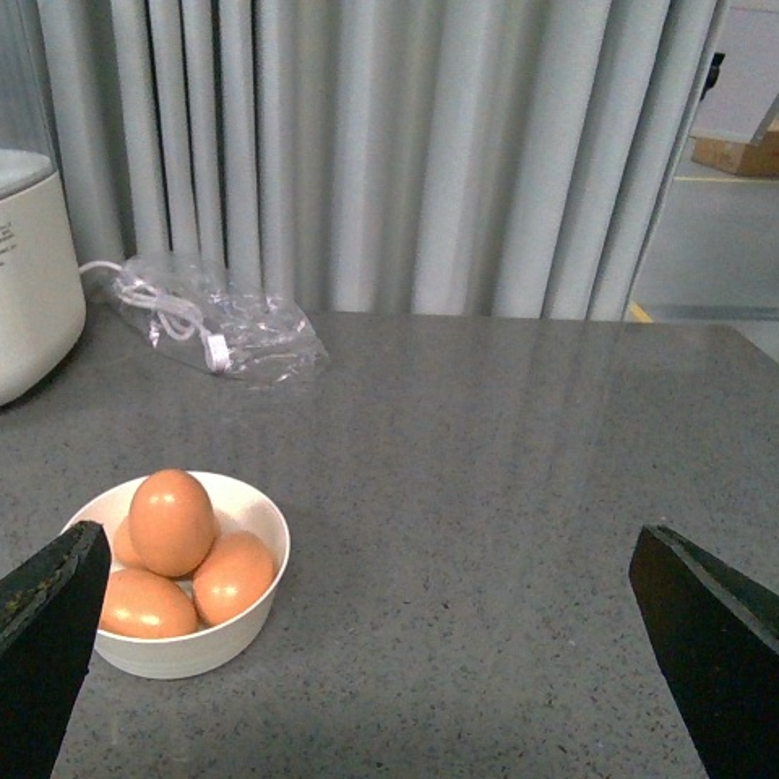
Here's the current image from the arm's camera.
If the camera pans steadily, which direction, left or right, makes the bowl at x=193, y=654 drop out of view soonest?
Right.
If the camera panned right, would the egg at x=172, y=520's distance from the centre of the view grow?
Yes.
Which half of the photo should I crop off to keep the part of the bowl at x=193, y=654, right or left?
Right.
